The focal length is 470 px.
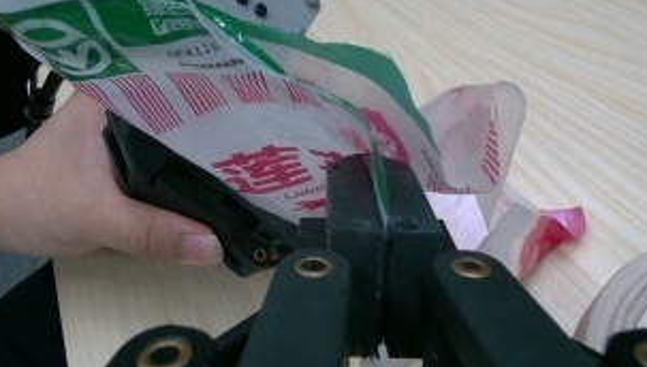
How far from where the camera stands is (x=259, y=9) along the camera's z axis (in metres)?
0.16

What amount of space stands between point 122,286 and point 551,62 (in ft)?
0.95

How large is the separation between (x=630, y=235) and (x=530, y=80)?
0.376ft

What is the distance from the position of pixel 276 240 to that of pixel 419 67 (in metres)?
0.18

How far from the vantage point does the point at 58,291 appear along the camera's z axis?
0.845 feet

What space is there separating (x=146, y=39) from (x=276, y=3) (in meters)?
0.08

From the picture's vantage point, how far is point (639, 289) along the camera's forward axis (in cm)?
11.2

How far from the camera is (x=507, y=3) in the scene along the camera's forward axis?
0.34 m

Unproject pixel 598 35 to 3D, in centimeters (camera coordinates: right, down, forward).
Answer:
(18.1, -9.8, 29.9)

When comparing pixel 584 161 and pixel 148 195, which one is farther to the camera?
pixel 584 161

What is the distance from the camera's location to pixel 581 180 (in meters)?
0.24

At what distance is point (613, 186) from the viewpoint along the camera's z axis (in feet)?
0.76

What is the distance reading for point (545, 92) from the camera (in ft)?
0.91

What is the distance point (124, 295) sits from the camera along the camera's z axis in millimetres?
248

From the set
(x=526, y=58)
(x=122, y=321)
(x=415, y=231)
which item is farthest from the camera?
(x=526, y=58)

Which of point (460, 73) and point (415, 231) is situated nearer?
point (415, 231)

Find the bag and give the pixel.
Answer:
(225, 109)

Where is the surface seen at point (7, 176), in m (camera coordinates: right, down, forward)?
(-0.142, -0.003, 0.208)
